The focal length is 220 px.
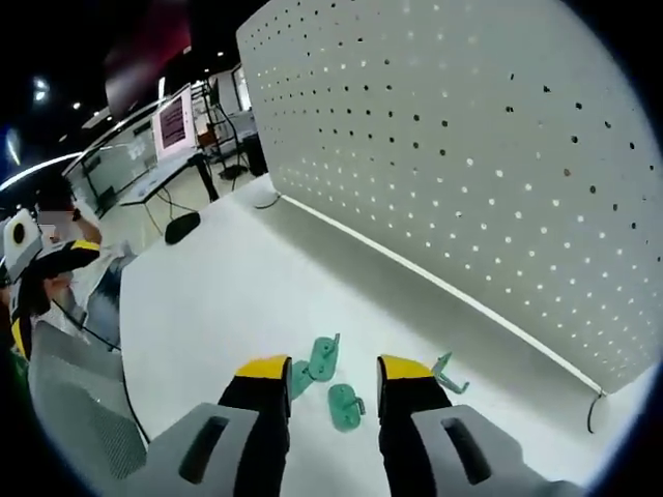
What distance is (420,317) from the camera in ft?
0.707

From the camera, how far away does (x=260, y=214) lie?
40.1 cm

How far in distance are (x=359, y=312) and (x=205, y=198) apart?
2867 mm

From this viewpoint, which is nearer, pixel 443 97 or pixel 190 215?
pixel 443 97

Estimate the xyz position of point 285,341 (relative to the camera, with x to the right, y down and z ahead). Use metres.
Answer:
(-0.052, 0.090, 0.216)

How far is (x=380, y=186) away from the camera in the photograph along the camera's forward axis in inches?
8.93

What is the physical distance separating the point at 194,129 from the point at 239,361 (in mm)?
661

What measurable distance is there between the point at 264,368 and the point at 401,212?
20.0 centimetres

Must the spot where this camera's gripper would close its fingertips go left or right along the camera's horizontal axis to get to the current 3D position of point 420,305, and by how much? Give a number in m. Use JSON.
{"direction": "right", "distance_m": 0.083}

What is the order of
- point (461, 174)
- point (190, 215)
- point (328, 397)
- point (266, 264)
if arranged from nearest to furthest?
point (461, 174) → point (328, 397) → point (266, 264) → point (190, 215)

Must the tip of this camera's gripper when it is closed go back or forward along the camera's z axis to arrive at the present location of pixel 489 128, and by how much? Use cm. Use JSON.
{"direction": "back", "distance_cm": 2.1}

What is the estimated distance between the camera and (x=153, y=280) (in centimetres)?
31.1

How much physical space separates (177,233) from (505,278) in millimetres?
551

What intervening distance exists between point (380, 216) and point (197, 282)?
0.287 m

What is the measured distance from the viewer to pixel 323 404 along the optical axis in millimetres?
165

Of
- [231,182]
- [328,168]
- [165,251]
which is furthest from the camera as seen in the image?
[231,182]

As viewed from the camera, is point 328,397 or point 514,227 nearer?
point 514,227

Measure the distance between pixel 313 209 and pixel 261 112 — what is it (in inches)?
8.01

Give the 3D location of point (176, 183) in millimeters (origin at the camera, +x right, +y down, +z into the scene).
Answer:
(-2988, -1368, 3180)

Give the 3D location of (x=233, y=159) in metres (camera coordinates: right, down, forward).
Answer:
(-1.805, -1.717, 3.340)

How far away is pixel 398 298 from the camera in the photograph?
237 mm

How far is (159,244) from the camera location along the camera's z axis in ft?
1.289

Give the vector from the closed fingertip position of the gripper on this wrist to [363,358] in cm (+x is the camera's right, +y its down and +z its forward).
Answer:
(1.6, 4.4, 6.6)

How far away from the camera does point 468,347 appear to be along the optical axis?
0.589ft

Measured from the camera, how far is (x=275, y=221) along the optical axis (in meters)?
0.377

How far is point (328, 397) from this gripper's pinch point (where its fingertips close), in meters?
0.085

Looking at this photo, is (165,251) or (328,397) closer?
(328,397)
